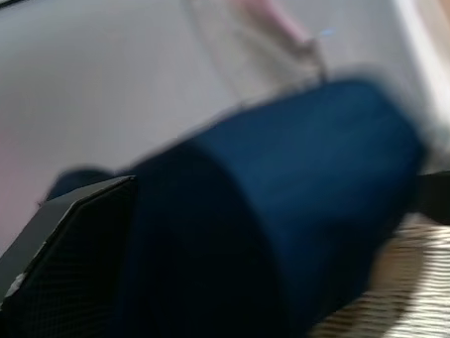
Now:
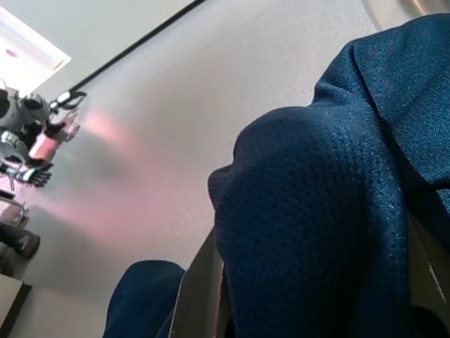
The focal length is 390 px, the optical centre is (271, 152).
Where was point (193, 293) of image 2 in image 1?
on the gripper
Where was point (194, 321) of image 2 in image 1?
on the gripper
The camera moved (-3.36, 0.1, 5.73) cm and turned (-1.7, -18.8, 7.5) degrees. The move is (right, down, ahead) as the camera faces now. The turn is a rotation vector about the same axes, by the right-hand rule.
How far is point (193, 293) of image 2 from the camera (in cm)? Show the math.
Match in image 1: it moves with the camera, so can't triangulate
Estimated depth: about 7.5 cm
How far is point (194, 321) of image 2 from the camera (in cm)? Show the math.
Match in image 1: it moves with the camera, so can't triangulate
Estimated depth: about 7.0 cm
